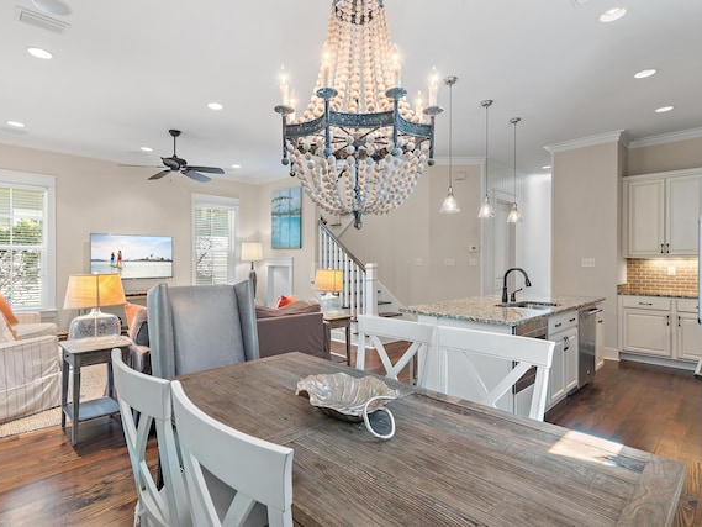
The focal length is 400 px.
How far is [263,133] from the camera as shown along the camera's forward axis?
484 centimetres

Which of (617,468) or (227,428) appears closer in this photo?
(227,428)

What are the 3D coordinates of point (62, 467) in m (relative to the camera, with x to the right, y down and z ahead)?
(-1.70, 1.20, 2.29)

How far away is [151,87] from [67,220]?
311 centimetres

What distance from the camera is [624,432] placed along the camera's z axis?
9.54 feet

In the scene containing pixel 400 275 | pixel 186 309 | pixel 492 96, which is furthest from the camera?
pixel 400 275

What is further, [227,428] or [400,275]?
[400,275]

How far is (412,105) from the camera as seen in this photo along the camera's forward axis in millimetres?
4069

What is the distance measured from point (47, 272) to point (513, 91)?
6.12 m

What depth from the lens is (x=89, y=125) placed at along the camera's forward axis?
449 cm

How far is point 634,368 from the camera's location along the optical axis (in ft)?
15.2

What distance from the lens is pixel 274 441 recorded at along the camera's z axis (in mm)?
1135

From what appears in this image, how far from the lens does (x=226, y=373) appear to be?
5.90 ft

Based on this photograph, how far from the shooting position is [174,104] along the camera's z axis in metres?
3.90

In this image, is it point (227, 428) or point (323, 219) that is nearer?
point (227, 428)

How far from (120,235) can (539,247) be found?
754 cm

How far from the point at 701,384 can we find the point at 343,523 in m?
4.79

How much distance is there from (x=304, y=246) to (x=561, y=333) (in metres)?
4.41

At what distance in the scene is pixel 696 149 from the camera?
4.85m

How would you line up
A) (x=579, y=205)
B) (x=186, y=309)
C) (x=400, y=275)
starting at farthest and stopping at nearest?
(x=400, y=275), (x=579, y=205), (x=186, y=309)

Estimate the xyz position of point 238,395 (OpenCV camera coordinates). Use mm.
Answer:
(-431, 505, 1510)

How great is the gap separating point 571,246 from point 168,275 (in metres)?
6.00

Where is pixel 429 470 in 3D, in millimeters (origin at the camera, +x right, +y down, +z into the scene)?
(192, 507, 982)
